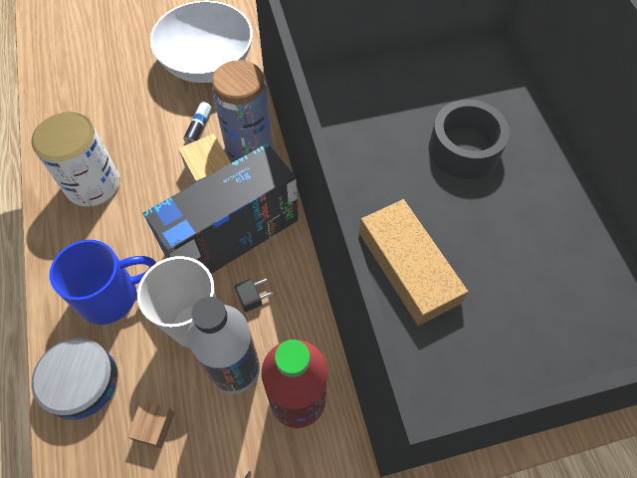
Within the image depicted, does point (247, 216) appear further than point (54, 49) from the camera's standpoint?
No

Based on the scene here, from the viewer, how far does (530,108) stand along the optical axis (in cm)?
84.5

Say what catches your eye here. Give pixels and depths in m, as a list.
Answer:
- bowl (200,39): 0.902 m
- plug (250,294): 0.684 m

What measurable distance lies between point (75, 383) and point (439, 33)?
71.2 centimetres

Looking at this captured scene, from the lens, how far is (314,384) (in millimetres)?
527

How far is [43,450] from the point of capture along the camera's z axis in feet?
2.04

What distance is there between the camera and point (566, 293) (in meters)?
0.71

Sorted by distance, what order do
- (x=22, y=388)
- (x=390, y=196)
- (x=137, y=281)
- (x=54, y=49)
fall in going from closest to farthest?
(x=137, y=281) < (x=390, y=196) < (x=54, y=49) < (x=22, y=388)

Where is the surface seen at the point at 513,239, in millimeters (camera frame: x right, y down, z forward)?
(251, 1, 741)

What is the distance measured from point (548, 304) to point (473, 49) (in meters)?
0.43

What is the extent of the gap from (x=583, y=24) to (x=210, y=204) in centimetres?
51.7

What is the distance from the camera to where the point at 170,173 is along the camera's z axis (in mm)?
792

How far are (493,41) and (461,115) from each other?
0.638ft

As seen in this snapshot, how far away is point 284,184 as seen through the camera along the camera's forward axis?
66.4cm

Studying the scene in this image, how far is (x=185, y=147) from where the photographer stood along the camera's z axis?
2.495 feet

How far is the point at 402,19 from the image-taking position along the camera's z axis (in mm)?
850

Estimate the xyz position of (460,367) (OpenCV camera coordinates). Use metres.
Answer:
(0.164, 0.149, 0.661)

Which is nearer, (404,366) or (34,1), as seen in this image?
(404,366)
